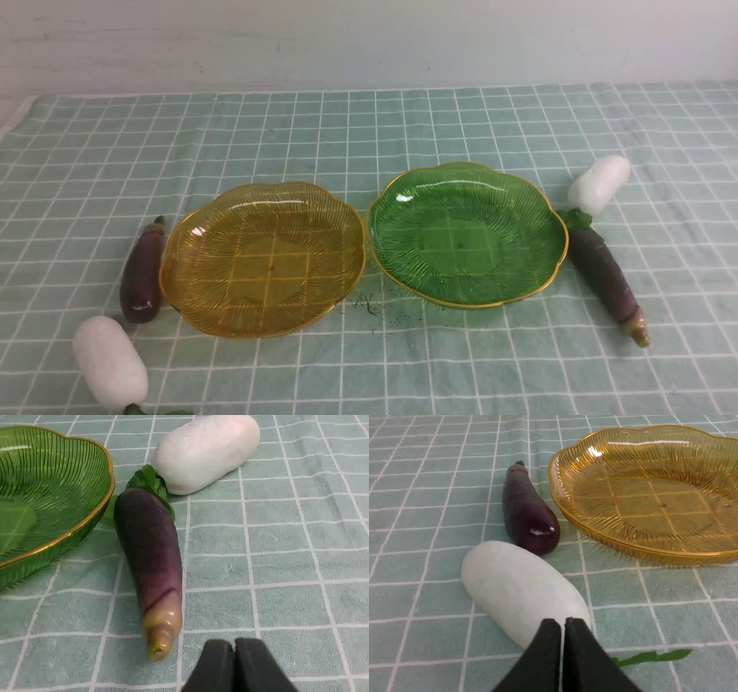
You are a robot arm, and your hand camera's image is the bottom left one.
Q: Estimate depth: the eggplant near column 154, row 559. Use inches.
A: 13 inches.
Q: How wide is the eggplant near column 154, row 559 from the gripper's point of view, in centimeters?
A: 3 centimeters.
